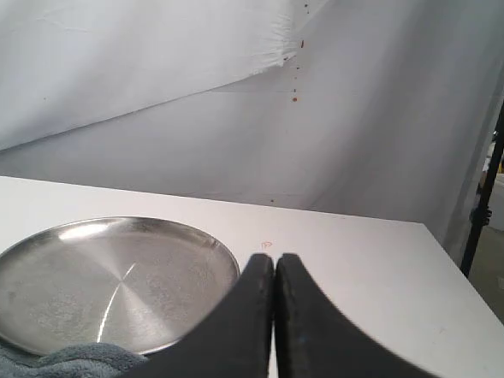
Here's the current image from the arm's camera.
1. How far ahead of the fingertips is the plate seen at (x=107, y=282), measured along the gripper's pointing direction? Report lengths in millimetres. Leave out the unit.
305
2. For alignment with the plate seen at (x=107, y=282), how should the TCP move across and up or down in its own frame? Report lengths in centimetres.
17.6 left and 18.8 down
